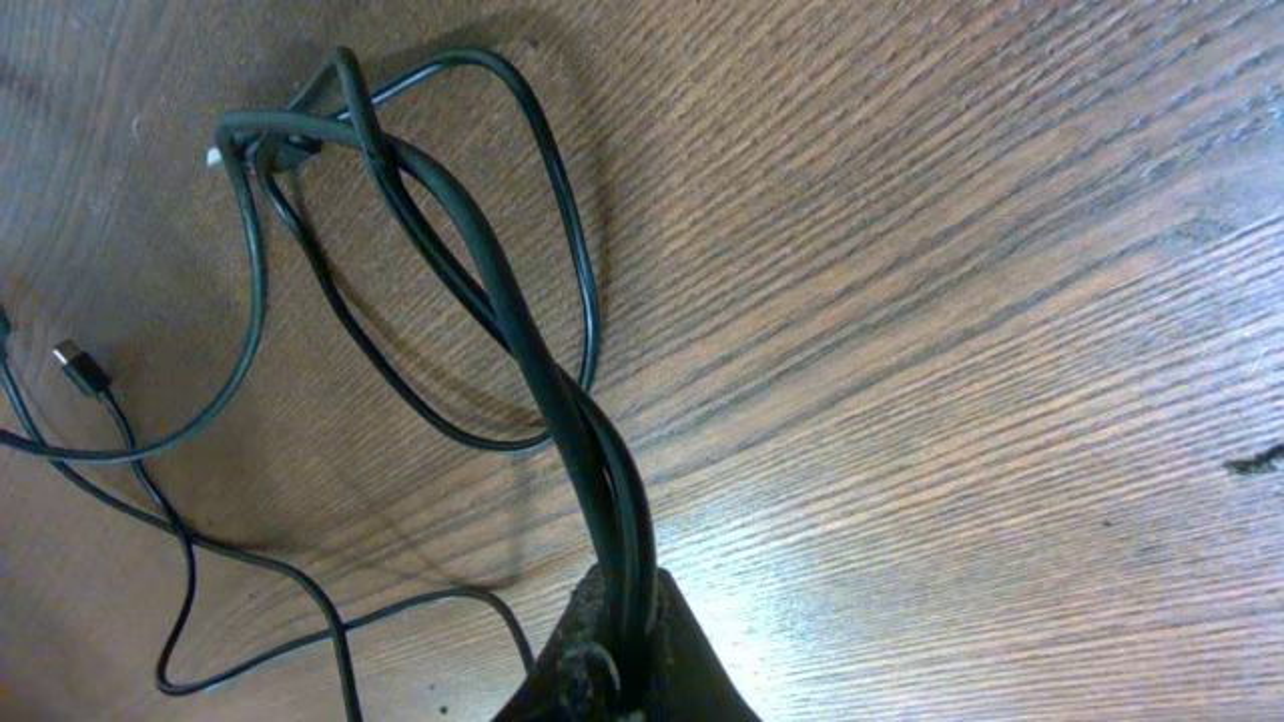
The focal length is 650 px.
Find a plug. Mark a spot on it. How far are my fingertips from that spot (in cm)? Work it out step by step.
Where the fingertips would meet: pixel (635, 598), depth ≈ 9.5 cm
Plug: pixel (83, 370), depth ≈ 26.0 cm
Forward = object depth − fingertip depth = 26.0 − 9.5 = 16.5 cm
Right of the fingertips ≈ -22.3 cm
Down from the fingertips ≈ -3.0 cm
Straight-line distance = √(forward² + right² + down²) = √(16.5² + (-22.3)² + (-3.0)²) = 27.9 cm
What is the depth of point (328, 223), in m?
0.18
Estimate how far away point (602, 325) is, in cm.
15.4
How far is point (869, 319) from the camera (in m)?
0.13
